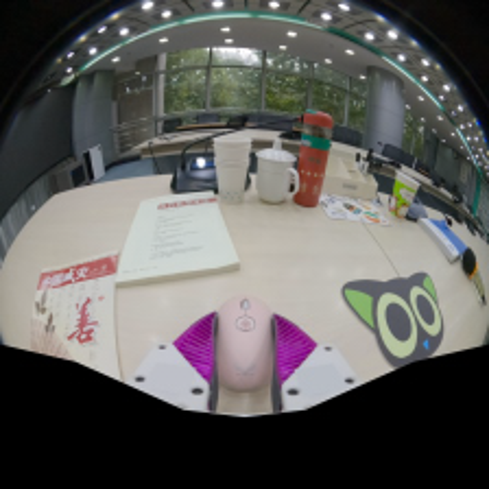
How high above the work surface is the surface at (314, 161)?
It's 10.9 cm up.
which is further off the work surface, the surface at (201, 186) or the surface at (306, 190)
The surface at (306, 190) is higher.
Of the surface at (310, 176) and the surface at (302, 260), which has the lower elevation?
The surface at (302, 260) is lower.
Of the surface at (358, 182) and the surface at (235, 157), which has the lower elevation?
It's the surface at (358, 182).
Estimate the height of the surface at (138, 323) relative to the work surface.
It's 0.0 cm up.
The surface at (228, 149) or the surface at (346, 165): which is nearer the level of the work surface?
The surface at (346, 165) is lower.
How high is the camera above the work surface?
It's 19.3 cm up.
